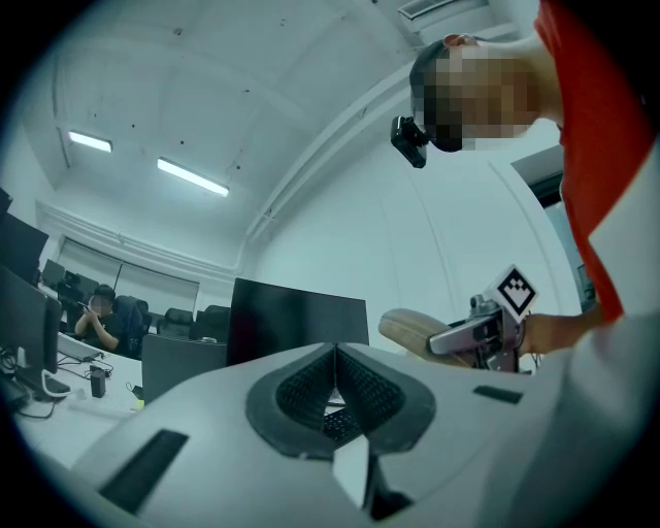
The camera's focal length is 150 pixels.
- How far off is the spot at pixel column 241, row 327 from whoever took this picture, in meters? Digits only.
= 0.400
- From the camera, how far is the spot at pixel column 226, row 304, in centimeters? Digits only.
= 298.4
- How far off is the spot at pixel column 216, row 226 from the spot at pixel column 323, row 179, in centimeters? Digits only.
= 251.6
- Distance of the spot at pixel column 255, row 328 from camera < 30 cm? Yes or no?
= No.
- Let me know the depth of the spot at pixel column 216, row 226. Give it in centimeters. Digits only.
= 285.2
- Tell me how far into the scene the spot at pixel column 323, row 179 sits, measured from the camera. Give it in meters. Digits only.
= 2.060
